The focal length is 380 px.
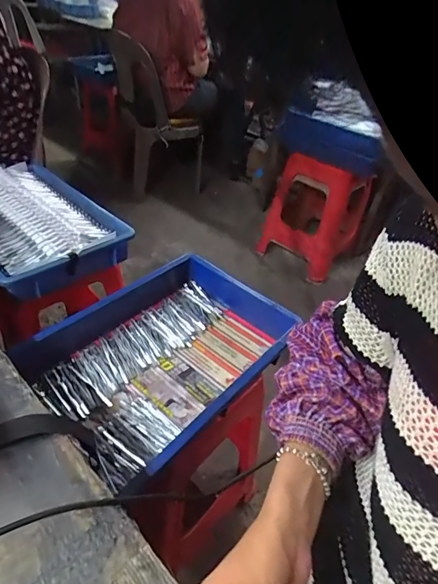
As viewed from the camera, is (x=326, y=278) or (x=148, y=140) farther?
(x=148, y=140)

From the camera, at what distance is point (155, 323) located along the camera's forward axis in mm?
716

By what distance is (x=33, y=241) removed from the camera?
2.454 feet

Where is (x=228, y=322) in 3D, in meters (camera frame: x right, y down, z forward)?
(0.018, 0.061, 0.761)

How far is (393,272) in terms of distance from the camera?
307 mm

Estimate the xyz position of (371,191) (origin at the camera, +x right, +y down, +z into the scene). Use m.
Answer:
(0.662, -0.434, 1.655)

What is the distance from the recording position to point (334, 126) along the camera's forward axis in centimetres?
166.8

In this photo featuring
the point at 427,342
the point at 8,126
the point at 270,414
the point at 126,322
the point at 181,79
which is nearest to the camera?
the point at 427,342

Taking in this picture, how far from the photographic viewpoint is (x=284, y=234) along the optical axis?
1731mm

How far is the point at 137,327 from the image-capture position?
70.5 cm

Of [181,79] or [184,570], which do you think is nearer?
[184,570]

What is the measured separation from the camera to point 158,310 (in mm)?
745

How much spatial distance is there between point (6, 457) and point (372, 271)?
38.1 cm

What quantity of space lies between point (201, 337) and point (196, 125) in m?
1.578

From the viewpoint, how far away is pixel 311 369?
0.412 m

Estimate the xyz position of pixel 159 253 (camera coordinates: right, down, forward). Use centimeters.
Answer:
(-25.8, -16.8, 164.5)

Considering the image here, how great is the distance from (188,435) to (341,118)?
1547 mm

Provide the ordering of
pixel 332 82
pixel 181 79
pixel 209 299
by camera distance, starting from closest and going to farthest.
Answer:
pixel 209 299
pixel 332 82
pixel 181 79

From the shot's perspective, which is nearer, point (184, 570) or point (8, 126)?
point (184, 570)

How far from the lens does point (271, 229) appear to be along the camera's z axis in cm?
171.5

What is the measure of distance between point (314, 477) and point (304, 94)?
1.590 metres

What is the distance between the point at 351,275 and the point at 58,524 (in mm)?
1621

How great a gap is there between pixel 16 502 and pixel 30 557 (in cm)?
5.1
